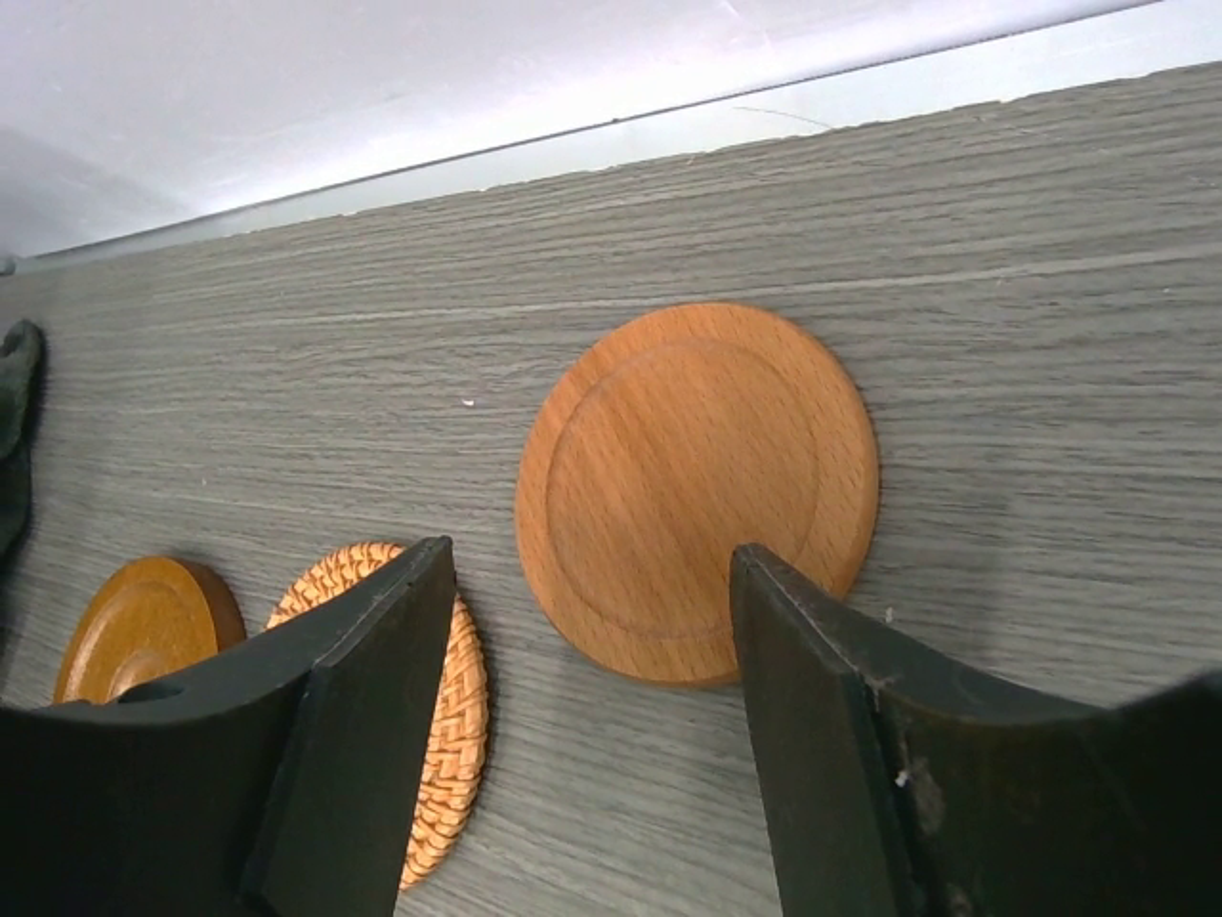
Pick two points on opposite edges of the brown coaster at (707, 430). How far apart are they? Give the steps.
True size: about 8.8 cm
Edge pixels: (541, 604), (844, 375)
Size in pixels = sqrt((844 - 541)^2 + (604 - 375)^2) = 380 px
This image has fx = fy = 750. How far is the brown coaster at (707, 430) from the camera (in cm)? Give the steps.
Distance = focal length * true size / size in pixels = 750 * 8.8 / 380 = 17.4 cm
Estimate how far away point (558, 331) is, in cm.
20.8
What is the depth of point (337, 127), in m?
0.265
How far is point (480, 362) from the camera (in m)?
0.222
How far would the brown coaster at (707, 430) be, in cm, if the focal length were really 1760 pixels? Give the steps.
Distance = focal length * true size / size in pixels = 1760 * 8.8 / 380 = 40.8 cm
